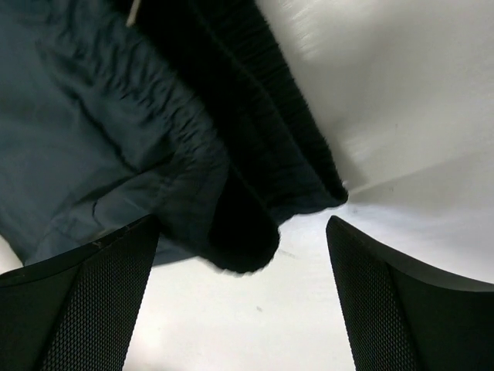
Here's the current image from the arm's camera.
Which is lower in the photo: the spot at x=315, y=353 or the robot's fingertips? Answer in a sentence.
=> In the photo, the spot at x=315, y=353 appears lower than the robot's fingertips.
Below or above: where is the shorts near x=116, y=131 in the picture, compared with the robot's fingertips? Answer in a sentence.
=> The shorts near x=116, y=131 appears above the robot's fingertips in the picture.
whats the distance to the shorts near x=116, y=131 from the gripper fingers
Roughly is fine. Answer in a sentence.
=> It's 91 mm.
